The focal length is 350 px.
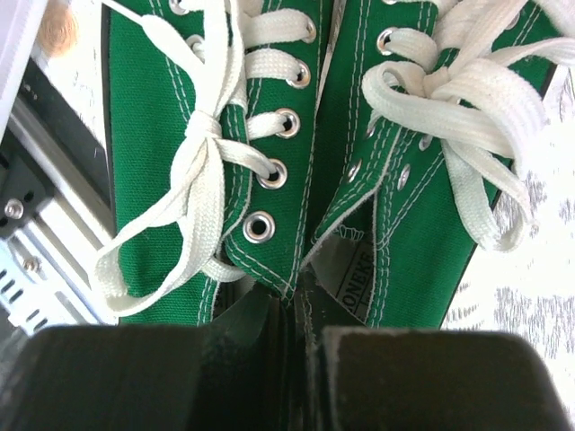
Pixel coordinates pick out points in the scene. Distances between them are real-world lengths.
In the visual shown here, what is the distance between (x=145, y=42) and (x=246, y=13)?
0.125ft

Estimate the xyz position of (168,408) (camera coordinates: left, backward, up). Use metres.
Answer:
(0.010, -0.029, -0.016)

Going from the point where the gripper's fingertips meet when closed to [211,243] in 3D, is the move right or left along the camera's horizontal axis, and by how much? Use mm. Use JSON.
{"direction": "left", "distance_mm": 23}

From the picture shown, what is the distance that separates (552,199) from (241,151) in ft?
0.771

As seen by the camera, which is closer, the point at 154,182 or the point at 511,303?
the point at 154,182

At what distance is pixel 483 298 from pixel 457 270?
0.523ft

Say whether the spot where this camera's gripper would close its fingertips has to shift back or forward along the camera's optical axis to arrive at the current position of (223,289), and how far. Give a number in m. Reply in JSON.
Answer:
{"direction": "back", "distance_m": 0.027}

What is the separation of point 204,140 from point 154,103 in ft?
0.104

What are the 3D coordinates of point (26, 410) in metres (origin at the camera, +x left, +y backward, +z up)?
(0.022, -0.029, -0.016)

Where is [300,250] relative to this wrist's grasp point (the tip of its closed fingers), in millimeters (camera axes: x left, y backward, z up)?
(-4, 39, 9)

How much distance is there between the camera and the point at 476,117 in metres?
0.096

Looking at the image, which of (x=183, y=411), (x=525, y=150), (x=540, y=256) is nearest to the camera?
(x=183, y=411)

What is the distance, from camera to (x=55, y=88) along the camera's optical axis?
0.270m

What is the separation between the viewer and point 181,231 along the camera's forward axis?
0.111 meters

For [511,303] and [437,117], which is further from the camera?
[511,303]

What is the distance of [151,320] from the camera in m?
0.121

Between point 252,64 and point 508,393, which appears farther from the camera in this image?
point 252,64

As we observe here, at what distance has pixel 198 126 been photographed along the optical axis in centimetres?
10.3

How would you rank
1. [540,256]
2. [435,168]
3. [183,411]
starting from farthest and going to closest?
1. [540,256]
2. [435,168]
3. [183,411]

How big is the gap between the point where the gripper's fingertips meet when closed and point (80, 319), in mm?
248

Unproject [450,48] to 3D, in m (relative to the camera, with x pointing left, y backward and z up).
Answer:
(-0.051, -0.112, 0.055)

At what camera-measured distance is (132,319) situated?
120 mm

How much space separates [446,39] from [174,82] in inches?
3.59

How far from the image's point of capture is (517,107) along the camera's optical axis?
0.089 metres

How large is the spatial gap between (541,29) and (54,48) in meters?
0.309

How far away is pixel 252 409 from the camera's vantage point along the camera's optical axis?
5.4cm

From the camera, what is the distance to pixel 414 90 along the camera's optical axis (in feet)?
0.347
